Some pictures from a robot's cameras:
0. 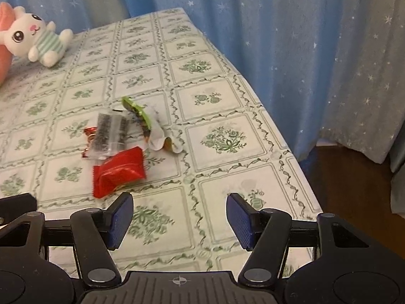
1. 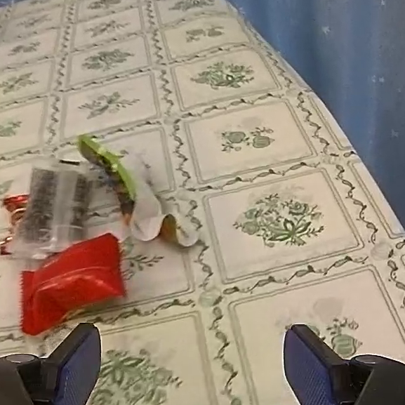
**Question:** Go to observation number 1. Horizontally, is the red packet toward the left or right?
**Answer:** left

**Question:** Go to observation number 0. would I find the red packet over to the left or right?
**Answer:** left

